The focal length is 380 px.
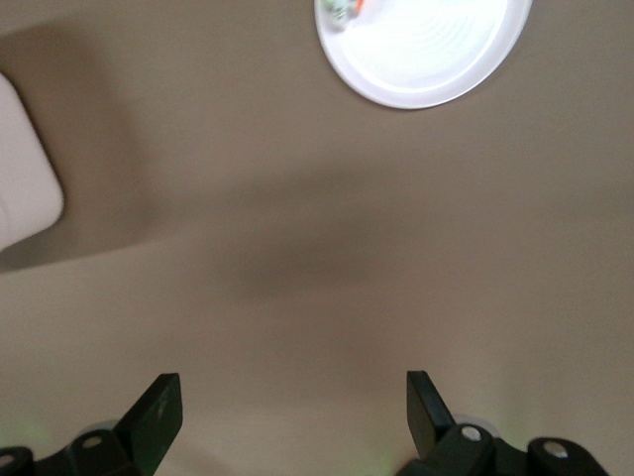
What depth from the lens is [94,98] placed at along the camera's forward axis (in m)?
0.426

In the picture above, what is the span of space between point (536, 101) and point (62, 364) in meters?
0.705

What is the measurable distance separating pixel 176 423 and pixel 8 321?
0.577 m

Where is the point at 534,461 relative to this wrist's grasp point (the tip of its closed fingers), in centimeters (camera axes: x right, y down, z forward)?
(6.4, -0.5, -7.0)

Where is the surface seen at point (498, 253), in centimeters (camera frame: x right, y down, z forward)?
(19.8, 1.5, 42.1)

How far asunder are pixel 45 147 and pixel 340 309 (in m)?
0.405

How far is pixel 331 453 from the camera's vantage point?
55.7 cm

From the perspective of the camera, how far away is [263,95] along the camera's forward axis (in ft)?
1.311

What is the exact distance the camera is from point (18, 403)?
0.612m

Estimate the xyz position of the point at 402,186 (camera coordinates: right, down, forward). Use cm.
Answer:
(8.9, -5.6, 41.1)

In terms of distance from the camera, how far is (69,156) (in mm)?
453

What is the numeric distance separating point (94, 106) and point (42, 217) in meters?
0.140

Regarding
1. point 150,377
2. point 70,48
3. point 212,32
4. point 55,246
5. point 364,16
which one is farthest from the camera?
point 150,377

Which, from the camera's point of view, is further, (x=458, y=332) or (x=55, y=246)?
(x=55, y=246)

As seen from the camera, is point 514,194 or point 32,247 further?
point 32,247

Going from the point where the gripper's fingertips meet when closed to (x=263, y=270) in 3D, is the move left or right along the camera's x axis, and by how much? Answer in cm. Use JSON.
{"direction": "left", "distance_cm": 5.8}

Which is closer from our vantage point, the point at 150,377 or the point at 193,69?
the point at 193,69

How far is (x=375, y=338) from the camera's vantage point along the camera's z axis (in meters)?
0.480

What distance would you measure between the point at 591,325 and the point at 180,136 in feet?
1.682

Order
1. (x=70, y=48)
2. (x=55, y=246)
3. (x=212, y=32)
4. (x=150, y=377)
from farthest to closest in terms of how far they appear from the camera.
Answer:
1. (x=150, y=377)
2. (x=55, y=246)
3. (x=70, y=48)
4. (x=212, y=32)

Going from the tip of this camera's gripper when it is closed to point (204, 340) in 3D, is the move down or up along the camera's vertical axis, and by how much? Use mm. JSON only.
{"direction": "down", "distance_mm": 77}

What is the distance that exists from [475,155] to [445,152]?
0.098 feet

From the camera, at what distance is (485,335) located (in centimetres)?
45.7

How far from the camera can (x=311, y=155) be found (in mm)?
413

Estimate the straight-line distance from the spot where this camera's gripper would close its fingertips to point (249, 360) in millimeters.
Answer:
380

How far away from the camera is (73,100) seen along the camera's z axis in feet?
1.410

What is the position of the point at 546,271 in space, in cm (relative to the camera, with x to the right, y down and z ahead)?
(25.0, 3.5, 42.0)
